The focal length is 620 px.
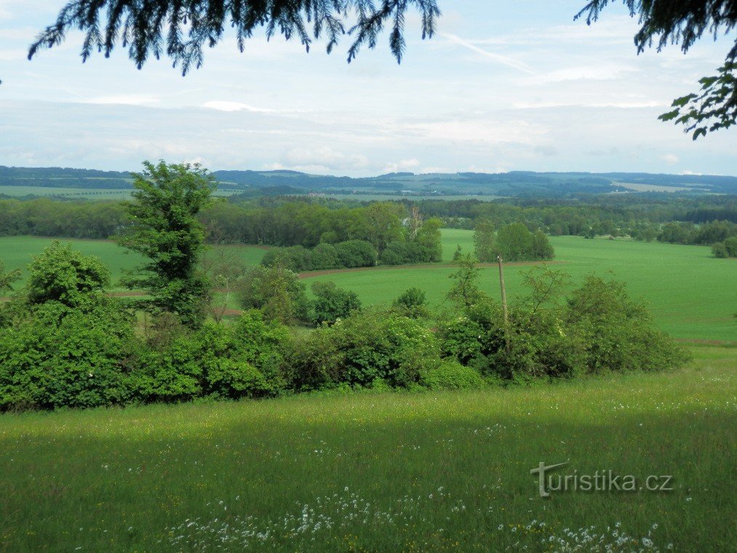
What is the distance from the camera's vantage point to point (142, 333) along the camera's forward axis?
2588 centimetres

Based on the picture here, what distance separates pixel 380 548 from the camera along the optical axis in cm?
613

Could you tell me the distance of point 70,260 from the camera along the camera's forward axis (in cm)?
2497

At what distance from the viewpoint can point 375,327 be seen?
24.2 m

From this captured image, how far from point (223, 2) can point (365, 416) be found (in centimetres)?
1138

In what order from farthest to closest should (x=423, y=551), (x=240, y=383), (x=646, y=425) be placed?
(x=240, y=383)
(x=646, y=425)
(x=423, y=551)

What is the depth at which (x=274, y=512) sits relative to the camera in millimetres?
7496

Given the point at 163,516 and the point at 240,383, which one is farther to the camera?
the point at 240,383

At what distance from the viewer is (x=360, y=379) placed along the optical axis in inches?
940

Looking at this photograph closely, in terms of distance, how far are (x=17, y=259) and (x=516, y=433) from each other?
78597mm

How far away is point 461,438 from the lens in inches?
440

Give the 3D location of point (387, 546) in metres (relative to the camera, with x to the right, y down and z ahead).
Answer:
(0.19, 2.71, 6.18)

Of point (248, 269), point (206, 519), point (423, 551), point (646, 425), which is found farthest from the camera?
point (248, 269)

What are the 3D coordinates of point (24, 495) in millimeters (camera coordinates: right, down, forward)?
(-4806, 3054, 8594)

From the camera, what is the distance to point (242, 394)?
2338cm

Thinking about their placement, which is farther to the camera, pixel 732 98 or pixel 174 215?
pixel 174 215

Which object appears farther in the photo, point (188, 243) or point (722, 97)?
point (188, 243)

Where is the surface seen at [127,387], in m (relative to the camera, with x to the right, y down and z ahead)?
(-8.83, 4.07, 22.56)

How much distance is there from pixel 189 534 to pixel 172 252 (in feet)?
81.7

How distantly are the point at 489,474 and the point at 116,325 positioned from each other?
63.1 feet

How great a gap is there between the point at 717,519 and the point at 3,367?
22323 millimetres

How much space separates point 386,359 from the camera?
23.7m

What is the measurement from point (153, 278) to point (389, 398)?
16.4 m
